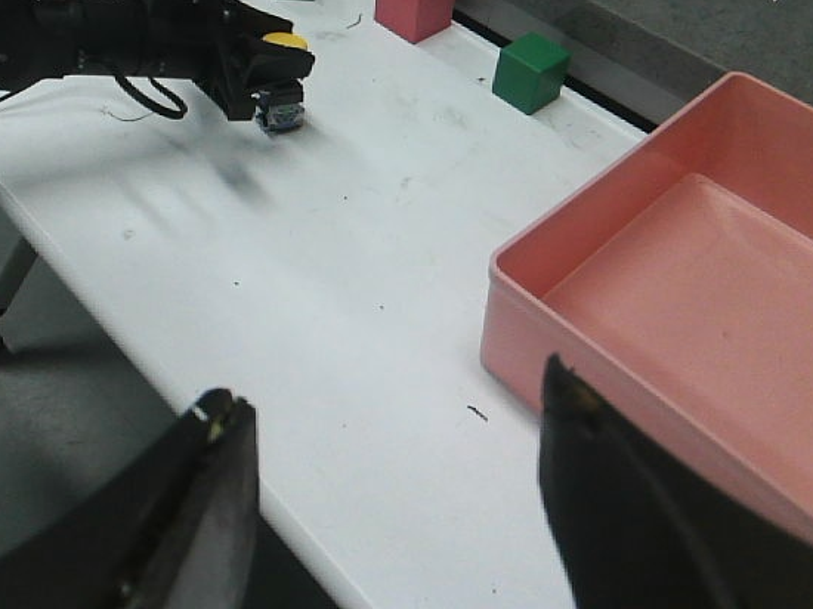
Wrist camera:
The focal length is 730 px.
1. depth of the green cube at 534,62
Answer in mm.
660
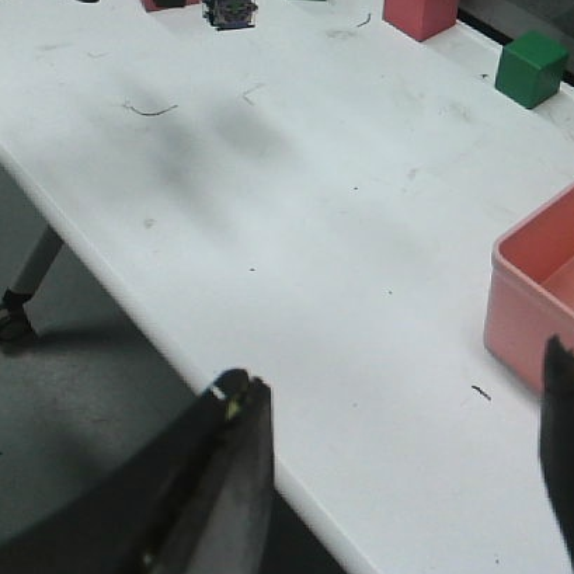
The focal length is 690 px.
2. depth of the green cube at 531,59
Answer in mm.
660
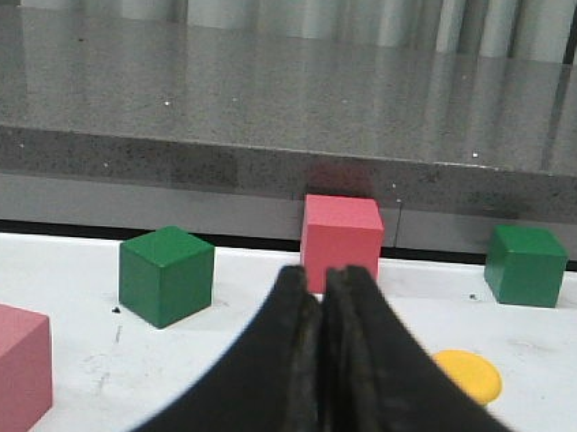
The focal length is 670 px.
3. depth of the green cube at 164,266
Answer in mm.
446
